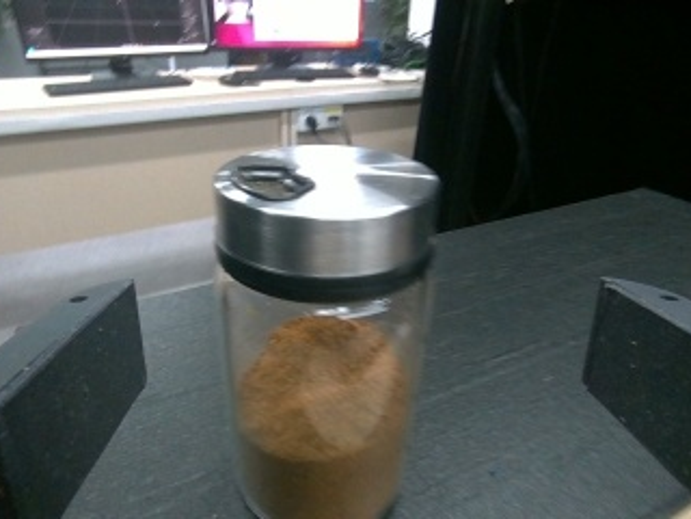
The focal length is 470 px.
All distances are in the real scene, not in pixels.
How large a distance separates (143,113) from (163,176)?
0.671ft

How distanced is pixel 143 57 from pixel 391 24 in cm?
184.5

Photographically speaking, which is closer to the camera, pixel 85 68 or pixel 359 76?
pixel 359 76

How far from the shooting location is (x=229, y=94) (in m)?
1.436

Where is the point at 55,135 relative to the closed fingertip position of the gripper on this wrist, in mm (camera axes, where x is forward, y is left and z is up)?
(1124, 798, 347)

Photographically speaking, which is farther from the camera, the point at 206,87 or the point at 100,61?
the point at 100,61

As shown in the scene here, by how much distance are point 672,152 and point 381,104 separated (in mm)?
981

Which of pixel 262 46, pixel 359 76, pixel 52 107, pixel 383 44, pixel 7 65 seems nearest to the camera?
pixel 52 107

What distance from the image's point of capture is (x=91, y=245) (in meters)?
1.951

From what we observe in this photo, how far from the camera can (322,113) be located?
161.8 centimetres

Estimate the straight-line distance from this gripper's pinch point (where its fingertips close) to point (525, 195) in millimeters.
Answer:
1355

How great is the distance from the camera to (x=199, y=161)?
148.0 cm

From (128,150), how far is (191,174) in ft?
0.660

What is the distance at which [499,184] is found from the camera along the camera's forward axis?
55.07 inches

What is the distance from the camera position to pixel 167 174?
1.443 metres

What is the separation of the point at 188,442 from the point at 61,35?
7.424 ft

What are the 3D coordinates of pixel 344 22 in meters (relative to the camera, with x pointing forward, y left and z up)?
(2.312, 0.007, 1.169)

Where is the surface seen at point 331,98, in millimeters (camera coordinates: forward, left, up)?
(1579, 49, 542)

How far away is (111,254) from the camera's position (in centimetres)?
189.8

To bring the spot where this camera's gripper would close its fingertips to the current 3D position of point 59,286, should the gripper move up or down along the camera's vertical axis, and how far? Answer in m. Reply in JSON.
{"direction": "down", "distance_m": 0.091}

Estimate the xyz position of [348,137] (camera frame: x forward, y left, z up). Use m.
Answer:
(1.726, -0.010, 0.448)

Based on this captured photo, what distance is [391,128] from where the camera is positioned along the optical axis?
181.2cm

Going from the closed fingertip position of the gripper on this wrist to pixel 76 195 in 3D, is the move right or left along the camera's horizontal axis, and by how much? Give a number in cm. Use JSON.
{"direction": "left", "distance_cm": 79.1}

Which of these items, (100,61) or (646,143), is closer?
(646,143)

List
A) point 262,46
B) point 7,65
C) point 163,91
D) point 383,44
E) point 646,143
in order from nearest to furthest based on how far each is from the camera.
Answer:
point 646,143 < point 163,91 < point 383,44 < point 262,46 < point 7,65

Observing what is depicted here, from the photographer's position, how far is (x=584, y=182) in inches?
47.22

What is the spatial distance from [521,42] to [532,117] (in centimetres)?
19.9
